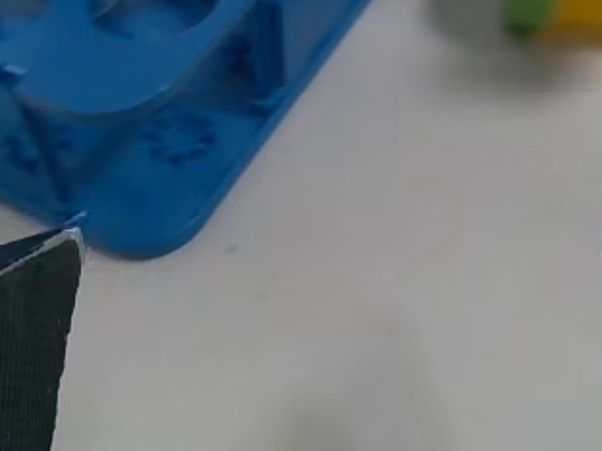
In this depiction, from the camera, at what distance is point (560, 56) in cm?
21.2

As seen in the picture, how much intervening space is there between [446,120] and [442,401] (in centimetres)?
7.9

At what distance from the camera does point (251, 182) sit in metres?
0.188

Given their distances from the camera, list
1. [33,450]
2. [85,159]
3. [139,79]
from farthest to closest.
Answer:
[85,159] > [139,79] > [33,450]

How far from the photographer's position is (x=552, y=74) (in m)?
0.208

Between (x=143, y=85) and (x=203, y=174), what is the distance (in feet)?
0.128

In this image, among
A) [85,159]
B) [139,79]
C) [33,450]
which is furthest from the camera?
[85,159]

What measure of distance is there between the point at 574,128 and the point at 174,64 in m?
0.105

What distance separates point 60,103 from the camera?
144 mm

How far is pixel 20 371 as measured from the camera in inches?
3.17

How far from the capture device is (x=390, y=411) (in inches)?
5.87

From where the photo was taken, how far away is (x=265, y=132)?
19.4 cm

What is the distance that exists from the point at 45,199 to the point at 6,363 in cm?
10.7

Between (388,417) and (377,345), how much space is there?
1.5 centimetres

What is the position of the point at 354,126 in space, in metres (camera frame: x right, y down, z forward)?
(0.014, -0.026, 0.199)

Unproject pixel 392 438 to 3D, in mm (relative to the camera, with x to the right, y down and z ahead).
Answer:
(17, 40, 146)

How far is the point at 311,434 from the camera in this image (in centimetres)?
14.6

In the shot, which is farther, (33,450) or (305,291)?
(305,291)

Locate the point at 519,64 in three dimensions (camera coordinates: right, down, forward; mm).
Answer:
(60, -45, 211)

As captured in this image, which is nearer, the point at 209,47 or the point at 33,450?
the point at 33,450

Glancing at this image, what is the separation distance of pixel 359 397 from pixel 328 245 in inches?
1.51

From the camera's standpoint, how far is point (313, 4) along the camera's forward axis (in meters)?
0.195

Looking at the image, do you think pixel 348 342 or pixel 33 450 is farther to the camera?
pixel 348 342
